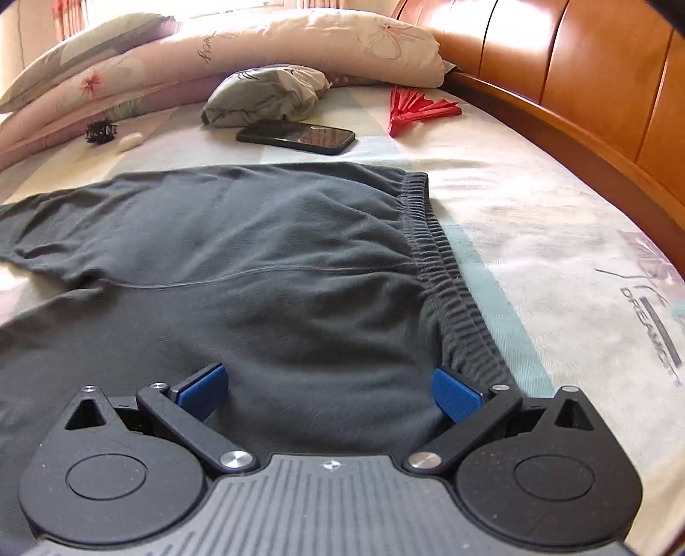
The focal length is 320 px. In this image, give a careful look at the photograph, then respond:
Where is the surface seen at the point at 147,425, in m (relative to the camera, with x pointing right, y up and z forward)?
(-0.055, -0.039, 0.077)

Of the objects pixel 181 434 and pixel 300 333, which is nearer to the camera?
pixel 181 434

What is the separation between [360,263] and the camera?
0.655 feet

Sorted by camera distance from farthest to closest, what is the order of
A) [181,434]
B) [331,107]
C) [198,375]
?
[331,107]
[198,375]
[181,434]

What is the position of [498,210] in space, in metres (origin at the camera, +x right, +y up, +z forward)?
(0.158, 0.081, 0.269)

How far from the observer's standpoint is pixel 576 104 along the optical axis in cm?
35.7

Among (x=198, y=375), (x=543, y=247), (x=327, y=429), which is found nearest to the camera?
(x=198, y=375)

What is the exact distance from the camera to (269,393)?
146mm

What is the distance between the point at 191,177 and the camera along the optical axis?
0.312 m

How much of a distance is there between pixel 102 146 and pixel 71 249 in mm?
430

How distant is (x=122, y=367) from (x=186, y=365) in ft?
0.144

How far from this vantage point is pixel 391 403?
142mm

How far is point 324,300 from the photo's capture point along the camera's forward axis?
17.9cm

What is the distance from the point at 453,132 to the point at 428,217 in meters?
0.294

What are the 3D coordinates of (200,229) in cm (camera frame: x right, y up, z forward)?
(-10.9, 5.3, 24.2)

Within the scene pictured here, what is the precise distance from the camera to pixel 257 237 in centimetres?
22.5

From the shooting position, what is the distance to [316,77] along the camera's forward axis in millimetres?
507

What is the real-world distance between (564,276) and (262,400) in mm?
233

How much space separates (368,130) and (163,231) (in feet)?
1.080

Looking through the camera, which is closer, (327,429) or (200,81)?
(327,429)

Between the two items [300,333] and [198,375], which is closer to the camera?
[198,375]

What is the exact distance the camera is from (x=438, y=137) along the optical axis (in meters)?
0.417

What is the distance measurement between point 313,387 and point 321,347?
2.3 centimetres
